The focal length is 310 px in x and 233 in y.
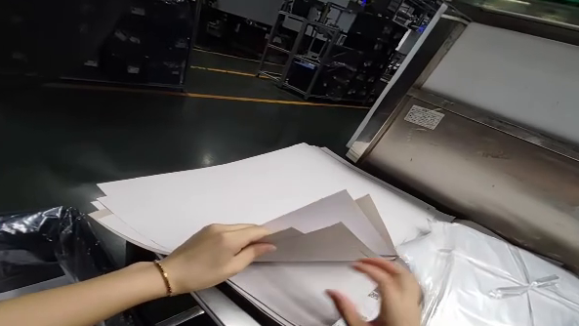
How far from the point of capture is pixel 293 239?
0.26 metres

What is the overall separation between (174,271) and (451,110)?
0.63 m

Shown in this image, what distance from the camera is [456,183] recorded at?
658mm

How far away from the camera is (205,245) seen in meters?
0.23

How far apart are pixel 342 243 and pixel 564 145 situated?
1.655 feet

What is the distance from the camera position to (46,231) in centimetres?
46.6

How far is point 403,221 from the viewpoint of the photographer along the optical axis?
54.1cm

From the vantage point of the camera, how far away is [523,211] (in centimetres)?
59.2

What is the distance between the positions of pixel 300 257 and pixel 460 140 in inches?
20.00

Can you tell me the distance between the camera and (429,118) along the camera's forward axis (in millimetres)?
665

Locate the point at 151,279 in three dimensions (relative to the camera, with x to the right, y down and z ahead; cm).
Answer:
(-10.2, 11.3, 20.5)

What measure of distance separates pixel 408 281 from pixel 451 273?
0.648ft

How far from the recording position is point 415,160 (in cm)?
70.0

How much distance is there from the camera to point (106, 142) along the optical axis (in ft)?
6.20

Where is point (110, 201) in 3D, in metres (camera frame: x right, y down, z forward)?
(-0.218, 0.063, 0.362)

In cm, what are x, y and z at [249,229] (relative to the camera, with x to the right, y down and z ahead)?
(-3.3, 7.5, 24.8)
